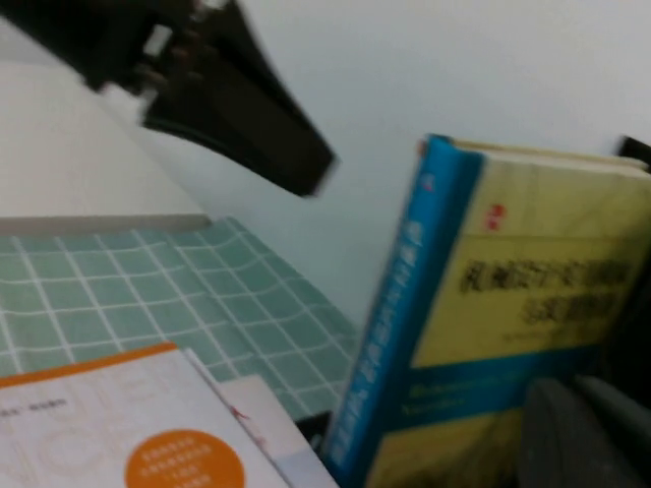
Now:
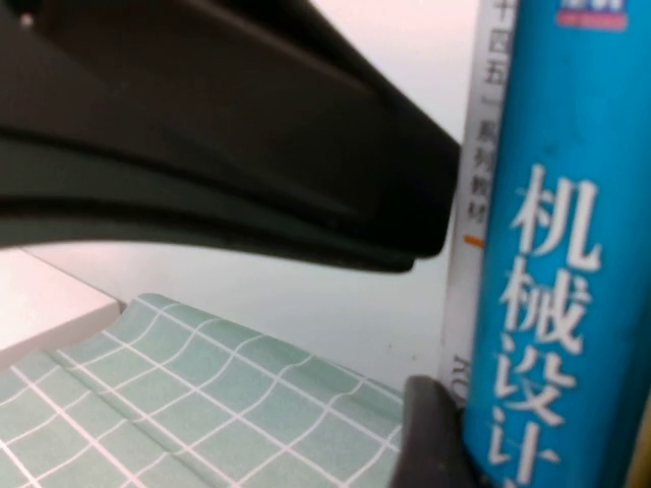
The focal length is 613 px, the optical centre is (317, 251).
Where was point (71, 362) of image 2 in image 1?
[173, 243]
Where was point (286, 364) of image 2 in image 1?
[314, 302]
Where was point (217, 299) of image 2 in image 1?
[281, 242]
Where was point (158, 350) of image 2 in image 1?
[231, 259]
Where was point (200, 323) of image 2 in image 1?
[263, 253]
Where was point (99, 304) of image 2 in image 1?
[190, 211]
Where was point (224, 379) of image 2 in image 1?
[270, 295]
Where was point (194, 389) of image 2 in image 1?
[250, 293]
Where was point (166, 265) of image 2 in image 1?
[254, 205]
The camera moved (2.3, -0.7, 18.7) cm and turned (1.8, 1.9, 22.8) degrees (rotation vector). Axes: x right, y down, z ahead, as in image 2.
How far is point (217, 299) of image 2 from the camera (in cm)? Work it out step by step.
Same point in image 1: (281, 242)
Lens distortion: small
Without the rotation = (281, 242) rotated by (-1.8, -1.9, -22.8) degrees = (264, 279)
Parallax in x = 264 - 217 = 47 px
Pixels from centre = 264 - 317 = -53 px
Depth = (focal length * move right - pixels from centre * move ahead) / parallax = (613 * 2.3 - (-53) * 18.7) / 47 = (1409.9 - (-991.1)) / 47 = 2401 / 47 = 51.1 cm
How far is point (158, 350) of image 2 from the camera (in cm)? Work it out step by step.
Same point in image 1: (231, 259)
Lens distortion: small
Without the rotation = (231, 259) rotated by (-1.8, -1.9, -22.8) degrees = (224, 315)
Parallax in x = 224 - 158 = 66 px
Pixels from centre = 224 - 317 = -93 px
Depth = (focal length * move right - pixels from centre * move ahead) / parallax = (613 * 2.3 - (-93) * 18.7) / 66 = (1409.9 - (-1739.1)) / 66 = 3149 / 66 = 47.7 cm
